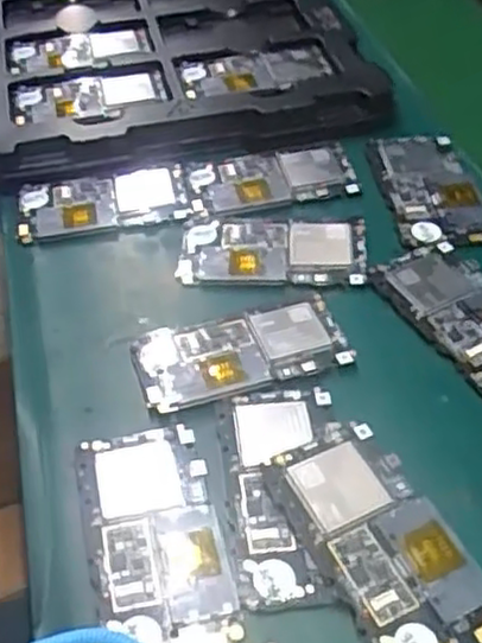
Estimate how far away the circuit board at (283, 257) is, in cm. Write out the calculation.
Opposite edges: (180, 253), (367, 254)
Physical span ≈ 12.8 cm
Span in pixels = √((367 - 180)² + (254 - 253)²) = 187 px
Focal length ≈ 820 px
Depth = focal length · physical span / span in pixels = 820 · 12.8 / 187 = 56.1 cm
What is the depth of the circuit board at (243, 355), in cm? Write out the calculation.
Opposite edges: (137, 378), (337, 325)
Physical span ≈ 12.5 cm
Span in pixels = √((337 - 137)² + (378 - 325)²) = 207 px
Depth = focal length · physical span / span in pixels = 820 · 12.5 / 207 = 49.5 cm
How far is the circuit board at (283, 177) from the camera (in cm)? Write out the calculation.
Opposite edges: (187, 195), (353, 167)
Physical span ≈ 12.7 cm
Span in pixels = √((353 - 187)² + (195 - 167)²) = 168 px
Depth = focal length · physical span / span in pixels = 820 · 12.7 / 168 = 62.0 cm
